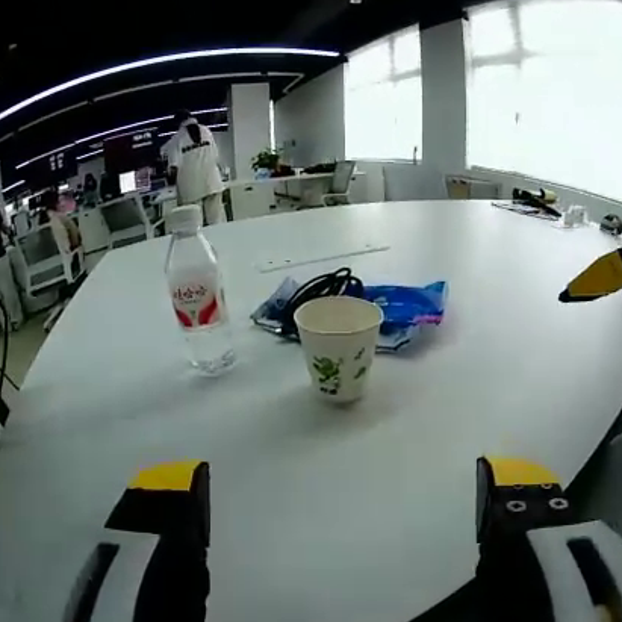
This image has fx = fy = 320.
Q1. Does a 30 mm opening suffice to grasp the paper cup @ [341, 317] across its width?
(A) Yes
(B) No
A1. (B)

